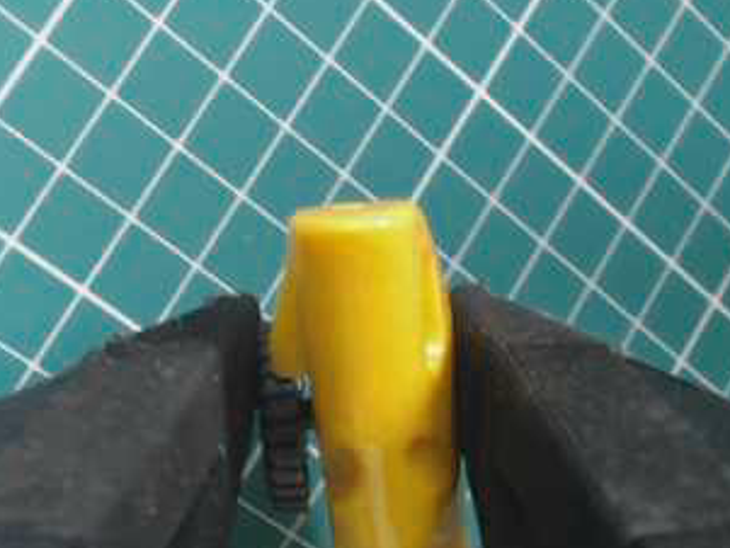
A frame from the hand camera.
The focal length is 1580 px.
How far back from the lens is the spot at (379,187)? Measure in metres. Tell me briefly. The camera is separated from the spot at (379,187) by 0.180 metres.
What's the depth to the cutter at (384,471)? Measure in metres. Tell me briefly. The cutter at (384,471) has a depth from the camera of 0.132 metres.
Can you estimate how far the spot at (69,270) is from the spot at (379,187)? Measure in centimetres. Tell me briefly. The spot at (379,187) and the spot at (69,270) sit about 3.8 centimetres from each other.
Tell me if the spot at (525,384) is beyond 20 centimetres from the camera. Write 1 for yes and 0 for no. 0
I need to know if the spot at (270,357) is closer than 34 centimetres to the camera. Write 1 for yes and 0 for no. 1
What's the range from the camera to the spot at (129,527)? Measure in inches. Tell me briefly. The depth of the spot at (129,527) is 3.5 inches.
